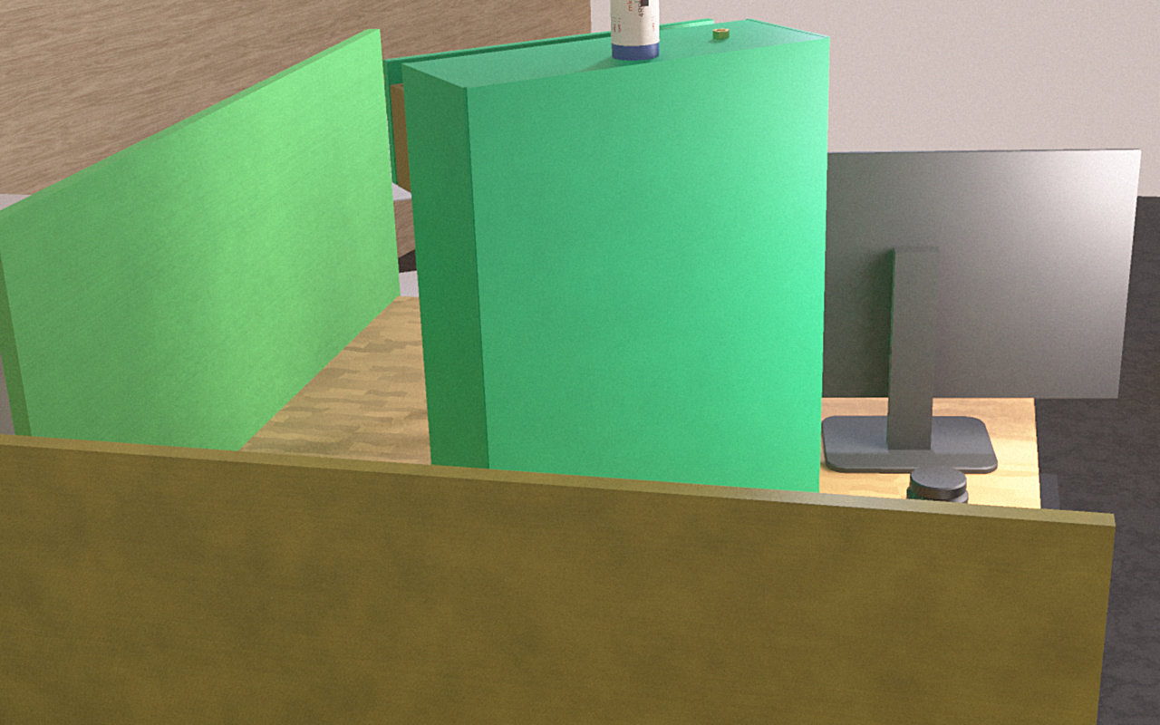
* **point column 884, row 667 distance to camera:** 1.25 m
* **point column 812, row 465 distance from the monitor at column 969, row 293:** 0.34 m
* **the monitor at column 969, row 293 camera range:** 2.05 m
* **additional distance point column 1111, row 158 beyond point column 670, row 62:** 0.34 m
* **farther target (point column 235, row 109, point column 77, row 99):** Point column 77, row 99
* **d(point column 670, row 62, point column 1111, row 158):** 0.66 m
